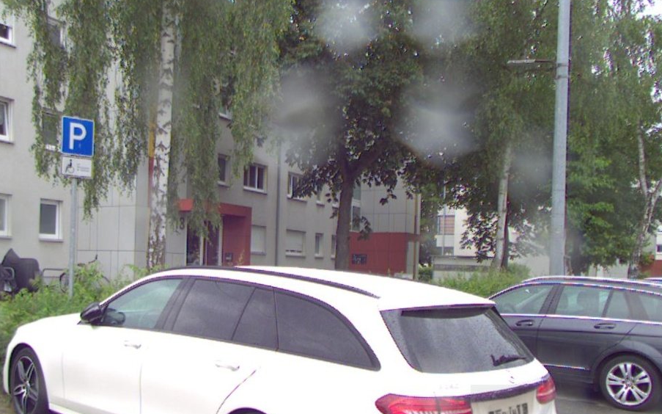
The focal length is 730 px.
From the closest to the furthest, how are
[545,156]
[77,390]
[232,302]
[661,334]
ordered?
[232,302], [77,390], [661,334], [545,156]

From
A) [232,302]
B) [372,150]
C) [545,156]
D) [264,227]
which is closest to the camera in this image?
[232,302]

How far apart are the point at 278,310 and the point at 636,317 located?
19.7ft

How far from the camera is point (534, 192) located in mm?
33338

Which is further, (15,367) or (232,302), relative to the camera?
(15,367)

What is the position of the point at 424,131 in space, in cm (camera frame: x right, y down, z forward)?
(317, -256, 2724)

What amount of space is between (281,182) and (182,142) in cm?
1979

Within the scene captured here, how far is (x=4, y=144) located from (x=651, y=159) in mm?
27205

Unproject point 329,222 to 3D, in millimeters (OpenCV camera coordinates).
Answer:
(-180, 783, 38859)

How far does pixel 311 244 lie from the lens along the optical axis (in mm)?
36951

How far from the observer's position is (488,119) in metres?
25.1

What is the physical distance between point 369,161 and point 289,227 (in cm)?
1058

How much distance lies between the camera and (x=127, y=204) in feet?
70.1

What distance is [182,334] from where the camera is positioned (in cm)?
476

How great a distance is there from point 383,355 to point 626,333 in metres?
5.98

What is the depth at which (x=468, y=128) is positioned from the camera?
2474 cm

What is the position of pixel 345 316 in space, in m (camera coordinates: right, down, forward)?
(0.07, 0.60, 4.16)

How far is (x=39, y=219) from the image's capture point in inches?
817

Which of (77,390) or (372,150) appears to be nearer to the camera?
(77,390)

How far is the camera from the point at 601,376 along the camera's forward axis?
361 inches

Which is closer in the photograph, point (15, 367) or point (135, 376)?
point (135, 376)

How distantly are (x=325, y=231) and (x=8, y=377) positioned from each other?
3216cm

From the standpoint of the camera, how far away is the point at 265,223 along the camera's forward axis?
32.8 metres
